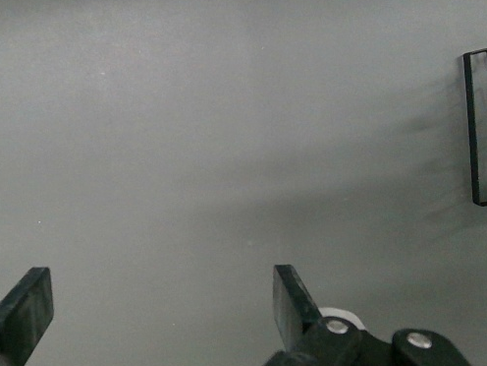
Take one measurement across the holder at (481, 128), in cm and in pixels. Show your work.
Physical span ≈ 22.7 cm
Edges: (479, 50), (479, 205)
Span in the image = 205 - 50 = 155 px
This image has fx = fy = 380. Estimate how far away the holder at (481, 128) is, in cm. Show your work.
Depth = focal length × physical span / span in the image = 380 × 22.7 / 155 = 55.7 cm
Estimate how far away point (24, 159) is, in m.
0.58
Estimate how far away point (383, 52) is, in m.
0.54
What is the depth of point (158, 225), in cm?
58.7
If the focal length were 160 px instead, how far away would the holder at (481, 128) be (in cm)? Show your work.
Depth = focal length × physical span / span in the image = 160 × 22.7 / 155 = 23.4 cm
